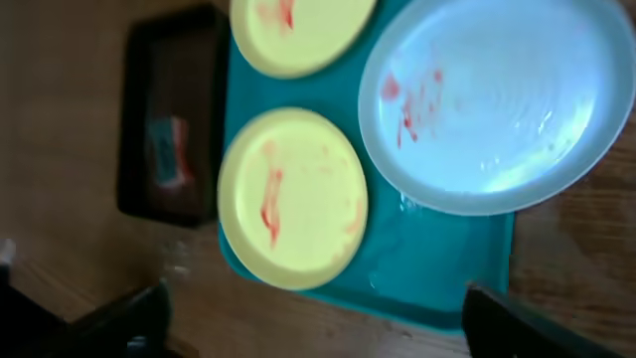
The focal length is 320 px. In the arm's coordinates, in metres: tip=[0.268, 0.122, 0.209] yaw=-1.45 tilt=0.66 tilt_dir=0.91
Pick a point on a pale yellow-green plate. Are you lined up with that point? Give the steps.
Pale yellow-green plate: pixel (292, 185)
Where the gripper would land if lowered straight down: (433, 222)
Offset right in the picture ≈ -0.146 m
Offset up in the picture ≈ 0.031 m
Picture right, in the arm's axes = (cos(yaw), sin(yaw)) = (cos(-1.45), sin(-1.45)) = (0.121, -0.993)
Picture up, in the arm's axes = (-sin(yaw), cos(yaw)) = (0.993, 0.121)
Move = offset right × picture right + offset up × picture up = -0.146 × (0.121, -0.993) + 0.031 × (0.993, 0.121) = (0.013, 0.149) m
New position = tip + move = (0.268, 0.122) + (0.013, 0.149) = (0.281, 0.271) m
Distance to move = √(0.013² + 0.149²) = 0.150 m
Lined up (within 0.02 m)? 0.150 ≥ 0.02, so no
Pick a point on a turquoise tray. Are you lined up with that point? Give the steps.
Turquoise tray: pixel (429, 250)
Where the gripper would land if lowered straight down: (433, 222)
Offset right in the picture ≈ -0.002 m
Offset up in the picture ≈ -0.025 m
Picture right, in the arm's axes = (cos(yaw), sin(yaw)) = (cos(-1.45), sin(-1.45)) = (0.121, -0.993)
Picture up, in the arm's axes = (-sin(yaw), cos(yaw)) = (0.993, 0.121)
Move = offset right × picture right + offset up × picture up = -0.002 × (0.121, -0.993) + (-0.025) × (0.993, 0.121) = (-0.025, -0.001) m
New position = tip + move = (0.268, 0.122) + (-0.025, -0.001) = (0.243, 0.121) m
Distance to move = √((-0.025)² + (-0.001)²) = 0.025 m
Lined up (within 0.02 m)? 0.025 ≥ 0.02, so no
